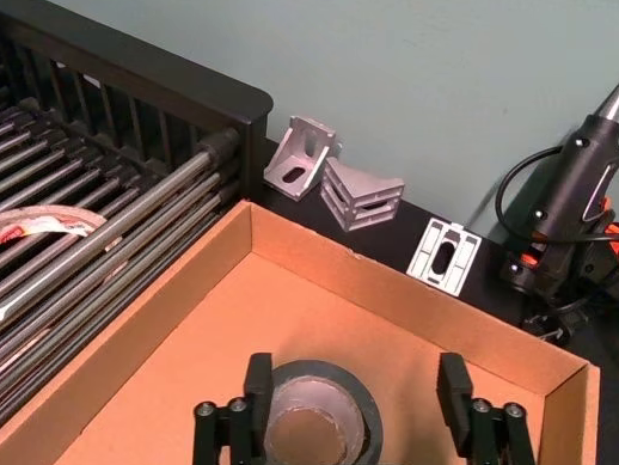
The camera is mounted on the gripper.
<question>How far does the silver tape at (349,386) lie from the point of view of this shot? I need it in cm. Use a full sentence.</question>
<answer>From the lens, the silver tape at (349,386) is about 20.9 cm away.</answer>
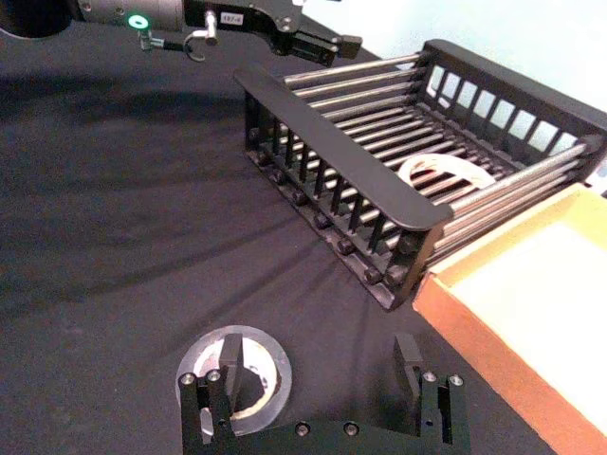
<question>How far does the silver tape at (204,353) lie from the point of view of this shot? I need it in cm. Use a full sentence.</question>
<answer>From the lens, the silver tape at (204,353) is about 20.5 cm away.</answer>
